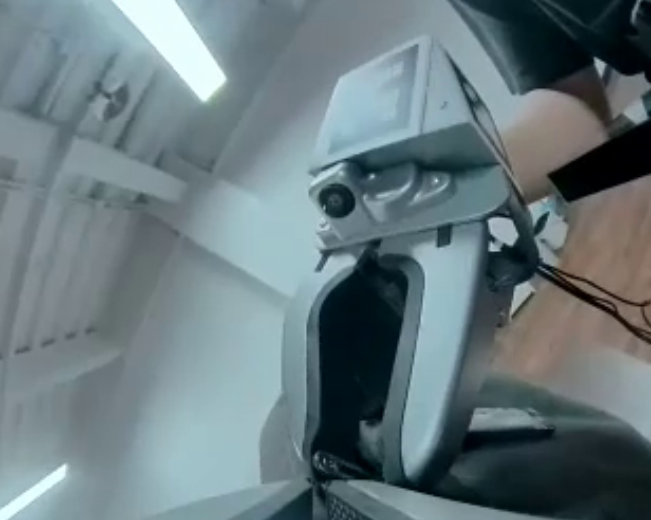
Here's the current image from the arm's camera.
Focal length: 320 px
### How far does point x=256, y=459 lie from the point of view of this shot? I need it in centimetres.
254.4

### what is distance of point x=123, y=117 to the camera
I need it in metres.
1.889

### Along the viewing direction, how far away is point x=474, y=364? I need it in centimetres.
10.0

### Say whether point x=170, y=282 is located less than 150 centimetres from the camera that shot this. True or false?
false

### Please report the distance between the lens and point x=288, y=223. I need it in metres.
2.406

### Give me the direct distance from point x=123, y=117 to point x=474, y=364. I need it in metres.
2.482

